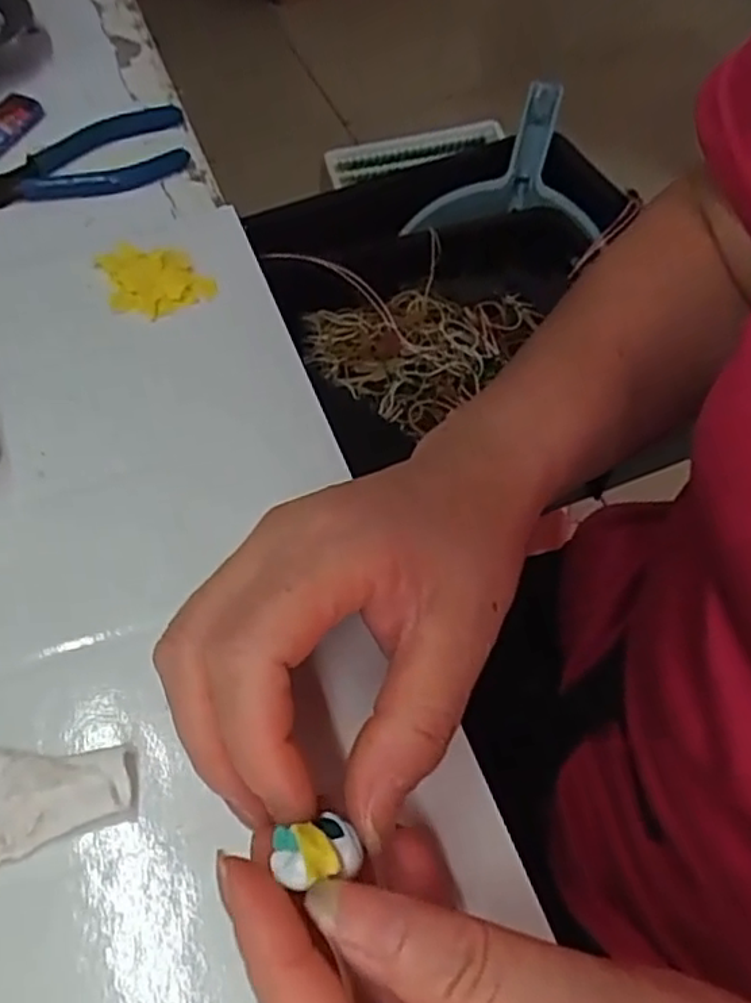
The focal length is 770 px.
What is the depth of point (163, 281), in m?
0.332
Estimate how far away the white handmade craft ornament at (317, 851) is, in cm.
17.5
